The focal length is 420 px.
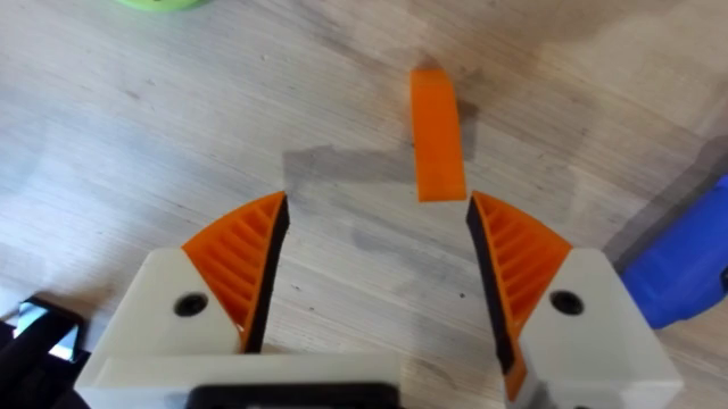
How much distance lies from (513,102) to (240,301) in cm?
19.2

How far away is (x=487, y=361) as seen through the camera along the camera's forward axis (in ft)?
1.07

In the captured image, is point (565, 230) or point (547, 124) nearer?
point (547, 124)

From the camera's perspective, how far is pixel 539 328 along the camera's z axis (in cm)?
11.0

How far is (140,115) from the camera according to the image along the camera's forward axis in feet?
0.85

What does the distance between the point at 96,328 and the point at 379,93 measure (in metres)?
0.30

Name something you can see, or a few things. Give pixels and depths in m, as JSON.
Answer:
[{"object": "table", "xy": [375, 227], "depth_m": 0.282}]

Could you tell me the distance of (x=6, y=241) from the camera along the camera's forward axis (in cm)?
30.4

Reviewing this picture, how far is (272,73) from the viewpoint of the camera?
9.57 inches

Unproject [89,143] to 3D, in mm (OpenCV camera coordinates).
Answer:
(-180, -36, 268)

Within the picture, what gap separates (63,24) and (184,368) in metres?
0.24

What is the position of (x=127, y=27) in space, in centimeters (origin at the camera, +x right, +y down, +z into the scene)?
(-13.7, -9.8, 23.7)

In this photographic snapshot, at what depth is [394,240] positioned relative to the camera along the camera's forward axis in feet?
0.94

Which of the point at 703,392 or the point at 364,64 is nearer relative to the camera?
the point at 364,64

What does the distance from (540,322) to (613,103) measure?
181 millimetres

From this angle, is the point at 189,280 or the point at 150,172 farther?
the point at 150,172

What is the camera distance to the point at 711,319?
298mm

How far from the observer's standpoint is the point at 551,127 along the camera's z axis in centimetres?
24.7
